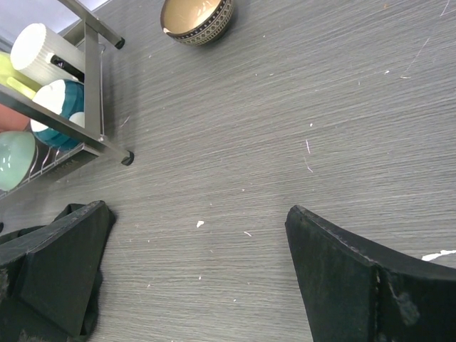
Question: What is the projected distance from the fingertips to the bowl located at (x=195, y=19) along the approach direction? Round it.
Answer: 0.34 metres

